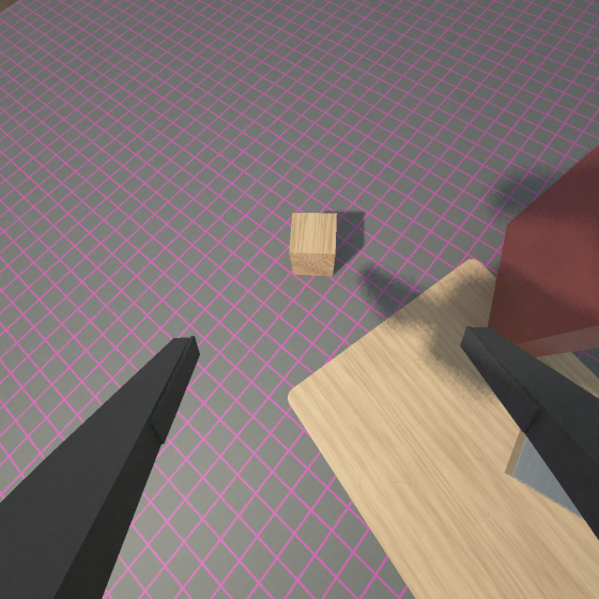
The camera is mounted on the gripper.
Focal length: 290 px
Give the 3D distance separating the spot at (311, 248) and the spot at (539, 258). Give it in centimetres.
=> 15.7
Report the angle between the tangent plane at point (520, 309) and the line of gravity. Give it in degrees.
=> 0
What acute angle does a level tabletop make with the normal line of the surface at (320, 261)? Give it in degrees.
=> 0
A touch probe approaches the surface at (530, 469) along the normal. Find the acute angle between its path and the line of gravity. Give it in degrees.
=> 0
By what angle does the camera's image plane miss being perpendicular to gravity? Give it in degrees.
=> 18
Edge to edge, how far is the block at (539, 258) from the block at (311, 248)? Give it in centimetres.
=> 13.4
